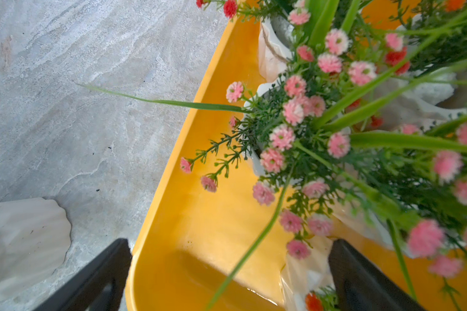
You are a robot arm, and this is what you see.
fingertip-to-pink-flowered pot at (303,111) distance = 6.7 centimetres.
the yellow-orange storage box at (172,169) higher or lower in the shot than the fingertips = Higher.
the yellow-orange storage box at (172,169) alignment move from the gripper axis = Left 5.7 centimetres and down 3.0 centimetres.
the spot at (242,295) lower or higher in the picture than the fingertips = Lower.
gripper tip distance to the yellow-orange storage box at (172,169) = 11.6 centimetres.
